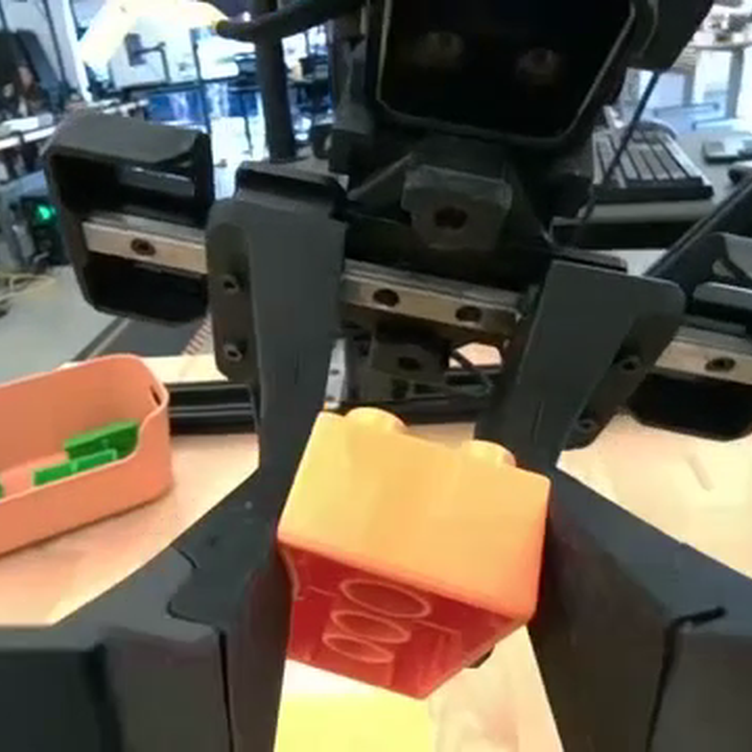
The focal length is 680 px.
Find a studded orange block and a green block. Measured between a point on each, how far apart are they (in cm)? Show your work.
Studded orange block: at (414, 519), depth ≈ 8.5 cm
Green block: at (115, 437), depth ≈ 56.4 cm
Gap across the image ≈ 19.4 cm
Depth gap = 56.4 − 8.5 = 47.9 cm
Total distance = √(gap across the image² + depth gap²) = √(19.4² + 47.9²) = 51.7 cm
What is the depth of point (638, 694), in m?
0.065
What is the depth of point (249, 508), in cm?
8.6
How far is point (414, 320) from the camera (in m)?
0.171
